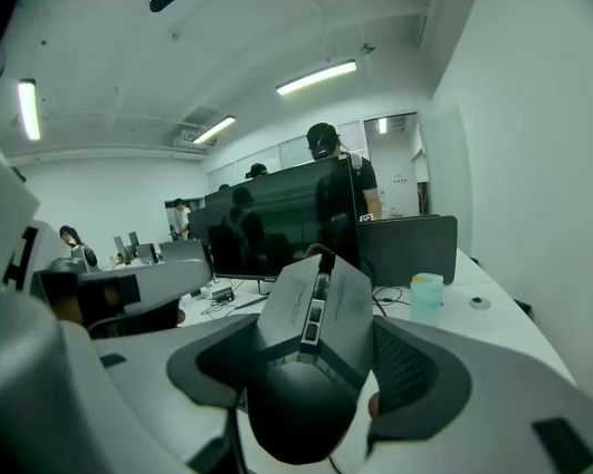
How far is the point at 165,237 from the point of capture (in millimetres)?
3524

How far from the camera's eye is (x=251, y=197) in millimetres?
563

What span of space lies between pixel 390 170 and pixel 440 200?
1022 mm

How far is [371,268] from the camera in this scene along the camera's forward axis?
535 mm

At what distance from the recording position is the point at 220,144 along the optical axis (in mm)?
3518

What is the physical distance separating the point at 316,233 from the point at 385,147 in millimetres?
2940

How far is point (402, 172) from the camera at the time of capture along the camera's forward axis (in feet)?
8.20

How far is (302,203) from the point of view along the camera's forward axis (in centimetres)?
48.6

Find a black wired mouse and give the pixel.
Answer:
[309, 360]

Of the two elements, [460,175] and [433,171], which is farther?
[433,171]

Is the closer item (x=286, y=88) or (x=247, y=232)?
(x=247, y=232)

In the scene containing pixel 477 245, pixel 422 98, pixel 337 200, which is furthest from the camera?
pixel 422 98

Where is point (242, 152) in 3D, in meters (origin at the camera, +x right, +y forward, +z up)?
(-1.157, 3.310, 1.767)

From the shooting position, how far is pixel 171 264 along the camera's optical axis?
0.12 m

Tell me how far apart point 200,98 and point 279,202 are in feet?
11.46

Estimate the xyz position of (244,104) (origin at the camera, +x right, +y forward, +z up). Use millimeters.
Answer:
(-1181, 2992, 2772)

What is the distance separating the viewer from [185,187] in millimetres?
3813

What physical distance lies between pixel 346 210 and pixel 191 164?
15.624 ft
